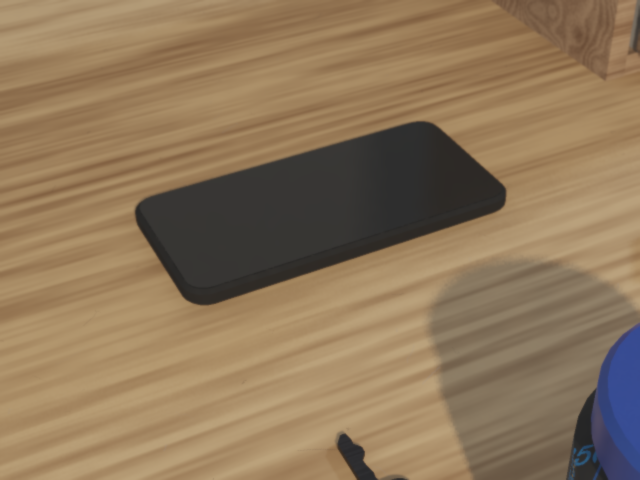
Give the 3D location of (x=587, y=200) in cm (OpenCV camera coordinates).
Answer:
(11.1, -1.6, 47.7)

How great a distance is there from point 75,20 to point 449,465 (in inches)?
14.09

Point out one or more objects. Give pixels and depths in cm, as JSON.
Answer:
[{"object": "phone", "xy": [314, 210], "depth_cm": 46.0}]

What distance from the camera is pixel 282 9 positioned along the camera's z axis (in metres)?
0.622

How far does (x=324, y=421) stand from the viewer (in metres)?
0.380

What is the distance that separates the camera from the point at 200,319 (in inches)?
16.57

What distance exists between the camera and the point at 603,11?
1.778ft

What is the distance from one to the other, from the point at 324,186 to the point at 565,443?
0.156 meters

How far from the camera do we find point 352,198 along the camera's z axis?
0.466 meters

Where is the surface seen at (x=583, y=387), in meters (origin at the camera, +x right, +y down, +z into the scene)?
(0.090, 0.050, 0.391)

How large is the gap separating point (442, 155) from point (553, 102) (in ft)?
0.267

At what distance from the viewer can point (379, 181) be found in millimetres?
476

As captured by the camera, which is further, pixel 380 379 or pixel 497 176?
pixel 497 176

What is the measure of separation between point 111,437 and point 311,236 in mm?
117

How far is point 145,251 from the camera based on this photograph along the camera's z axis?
0.454 m

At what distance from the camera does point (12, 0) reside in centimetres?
63.5

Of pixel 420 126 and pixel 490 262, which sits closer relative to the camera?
pixel 490 262

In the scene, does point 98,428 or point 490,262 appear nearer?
point 98,428
